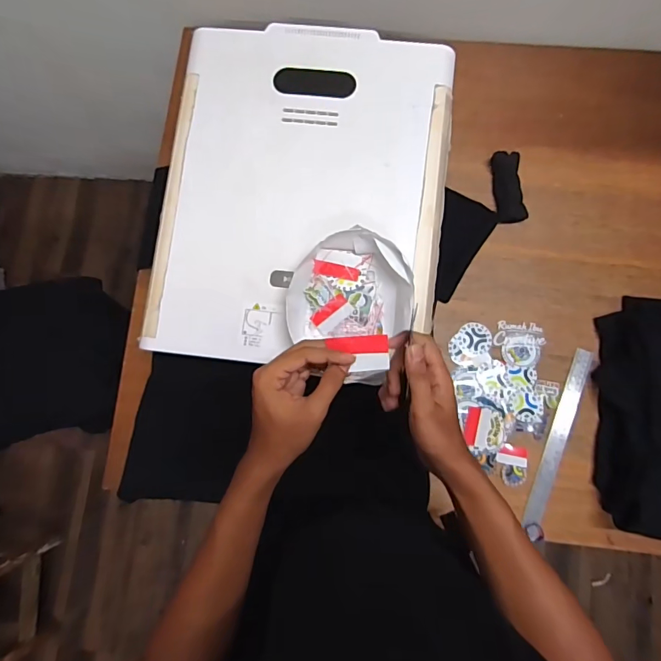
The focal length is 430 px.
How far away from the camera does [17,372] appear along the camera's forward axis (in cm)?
109.1

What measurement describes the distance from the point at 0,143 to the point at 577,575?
8.755 feet

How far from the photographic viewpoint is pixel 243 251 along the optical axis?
2.037 feet

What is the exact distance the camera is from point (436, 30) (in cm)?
105.6

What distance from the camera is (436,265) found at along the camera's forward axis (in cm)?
61.9

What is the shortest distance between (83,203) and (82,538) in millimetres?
1246

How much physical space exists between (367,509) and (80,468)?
1.349m

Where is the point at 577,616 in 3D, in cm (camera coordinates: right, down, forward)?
(22.7, 26.2, 39.8)

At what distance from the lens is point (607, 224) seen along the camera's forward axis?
78.3 centimetres

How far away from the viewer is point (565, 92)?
82.0 cm

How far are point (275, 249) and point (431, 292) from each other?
229 millimetres

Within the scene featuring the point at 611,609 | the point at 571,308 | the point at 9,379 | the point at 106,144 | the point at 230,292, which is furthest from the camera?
the point at 106,144

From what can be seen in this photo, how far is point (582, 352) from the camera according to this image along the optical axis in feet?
2.434

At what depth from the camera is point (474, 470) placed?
425 millimetres

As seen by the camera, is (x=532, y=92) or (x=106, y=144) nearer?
(x=532, y=92)

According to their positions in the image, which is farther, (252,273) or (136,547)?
(136,547)

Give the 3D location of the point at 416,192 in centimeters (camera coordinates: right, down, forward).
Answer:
(12.2, -19.6, 61.7)

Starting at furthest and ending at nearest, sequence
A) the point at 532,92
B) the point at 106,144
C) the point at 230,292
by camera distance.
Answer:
1. the point at 106,144
2. the point at 532,92
3. the point at 230,292

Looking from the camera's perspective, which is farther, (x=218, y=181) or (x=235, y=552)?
(x=218, y=181)

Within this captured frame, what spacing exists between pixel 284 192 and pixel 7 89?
5.563ft

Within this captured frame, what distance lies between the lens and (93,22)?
5.307ft

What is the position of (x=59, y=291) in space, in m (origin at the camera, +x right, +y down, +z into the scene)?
(-0.680, -0.097, 1.089)

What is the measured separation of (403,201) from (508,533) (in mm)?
433
